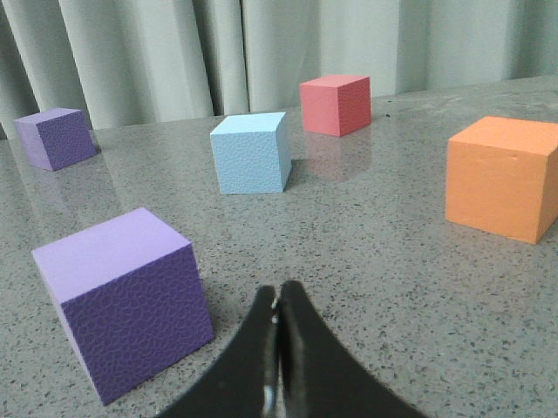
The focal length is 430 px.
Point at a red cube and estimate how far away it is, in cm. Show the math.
Position in the image: (336, 104)
Endpoints: (302, 105), (370, 105)
Size in the image = 370 - 302 = 68 px
Physical size: about 8.5 cm
Distance from the camera = focal length * physical size / size in the image = 430 * 8.5 / 68 = 53.8 cm
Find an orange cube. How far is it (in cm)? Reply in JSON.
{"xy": [502, 176], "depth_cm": 27.0}
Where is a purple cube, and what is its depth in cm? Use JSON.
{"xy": [126, 295], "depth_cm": 19.3}
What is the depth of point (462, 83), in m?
0.703
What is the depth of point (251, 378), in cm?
7.1
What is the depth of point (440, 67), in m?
0.702
